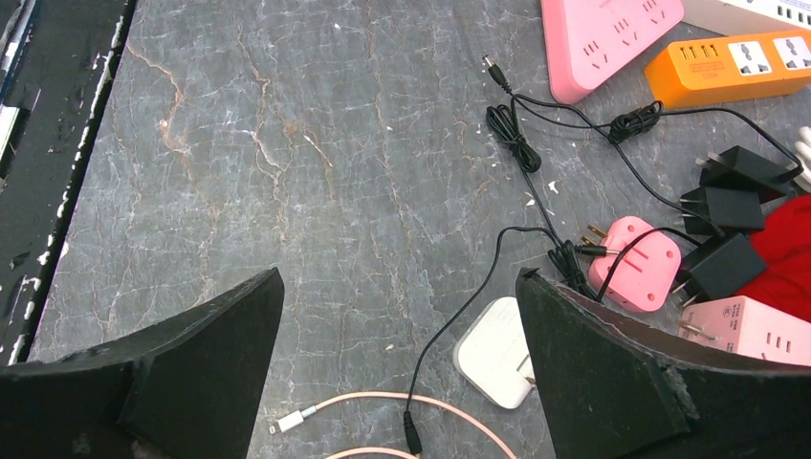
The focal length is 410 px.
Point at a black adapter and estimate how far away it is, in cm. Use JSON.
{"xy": [725, 206], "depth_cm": 32.5}
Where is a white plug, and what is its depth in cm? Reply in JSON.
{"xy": [803, 145], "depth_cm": 34.1}
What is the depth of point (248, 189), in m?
0.302
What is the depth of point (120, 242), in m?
0.280
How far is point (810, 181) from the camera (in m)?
0.344
